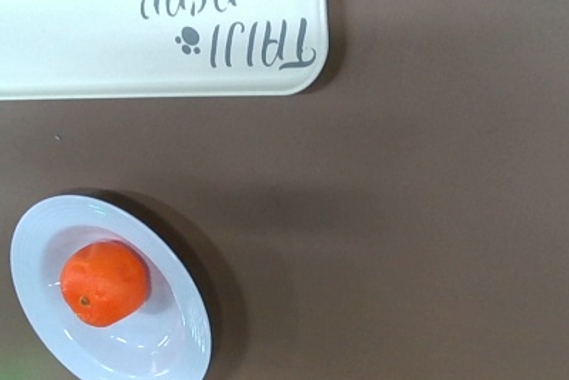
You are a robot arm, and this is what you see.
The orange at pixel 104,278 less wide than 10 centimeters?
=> Yes.
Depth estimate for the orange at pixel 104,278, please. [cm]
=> 46.2
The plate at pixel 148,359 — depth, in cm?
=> 53.2
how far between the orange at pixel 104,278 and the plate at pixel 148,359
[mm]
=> 111
